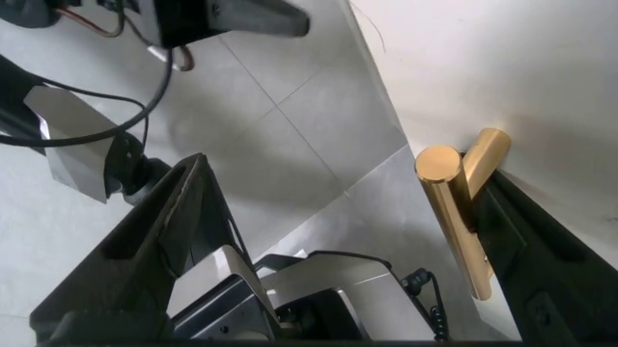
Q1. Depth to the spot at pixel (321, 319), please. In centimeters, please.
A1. Maybe 72.9 cm.

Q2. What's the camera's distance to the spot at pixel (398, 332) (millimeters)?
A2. I'd say 676 mm.

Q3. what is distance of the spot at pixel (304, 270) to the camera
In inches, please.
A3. It's 31.8 in away.

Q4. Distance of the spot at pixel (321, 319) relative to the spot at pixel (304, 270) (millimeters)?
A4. Estimated: 126 mm.

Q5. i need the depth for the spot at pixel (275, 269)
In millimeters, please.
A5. I'd estimate 827 mm.

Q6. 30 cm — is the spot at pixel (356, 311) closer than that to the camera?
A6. No

